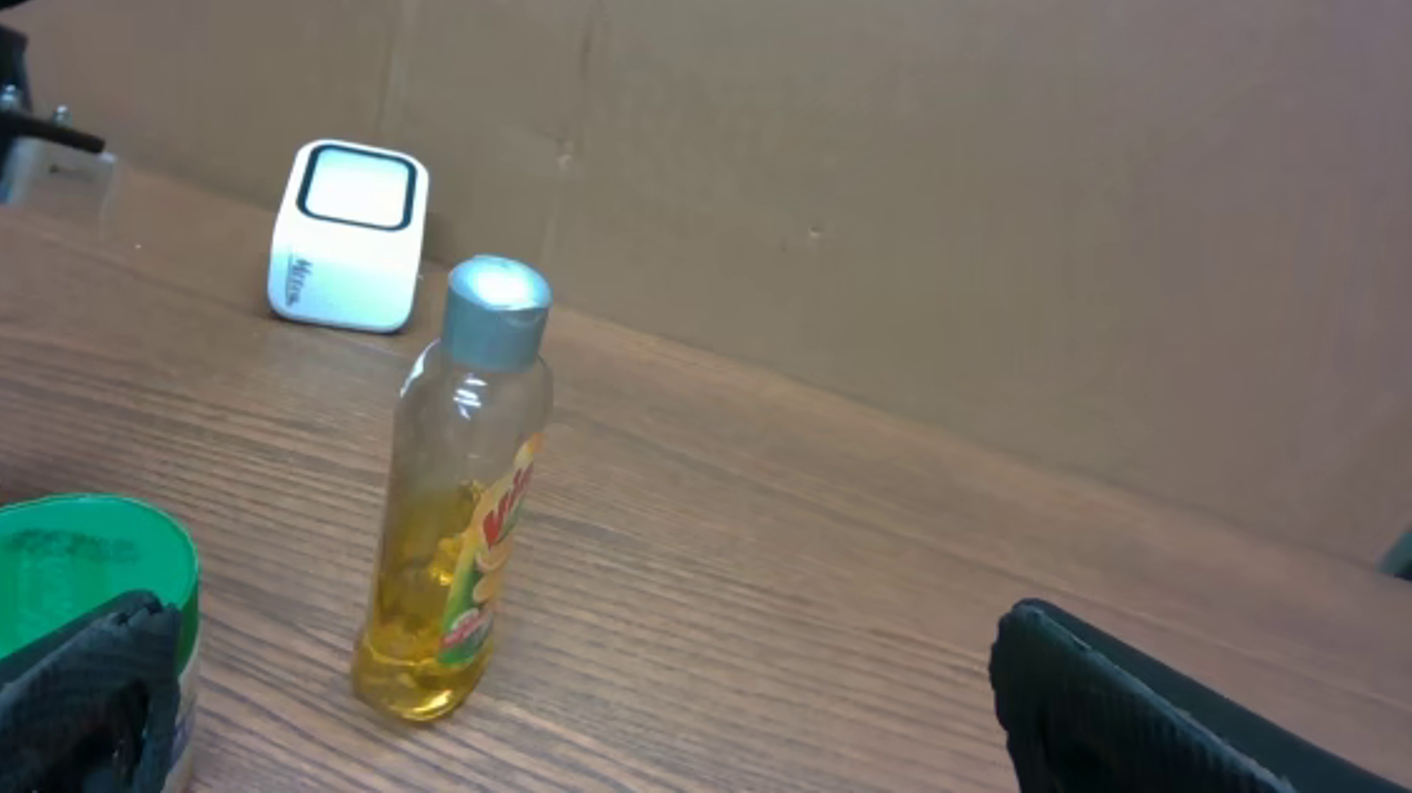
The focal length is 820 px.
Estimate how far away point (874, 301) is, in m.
0.600
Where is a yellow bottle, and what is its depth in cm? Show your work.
Location: (476, 391)
Opposite edges: (392, 473), (518, 503)
Apparent size = sqrt((518 - 392)**2 + (503 - 473)**2) = 130 px
True size ~ 4.1 cm
Distance = focal length * true size / apparent size = 820 * 4.1 / 130 = 25.9 cm
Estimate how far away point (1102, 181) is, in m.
0.537
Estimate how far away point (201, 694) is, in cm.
27.6
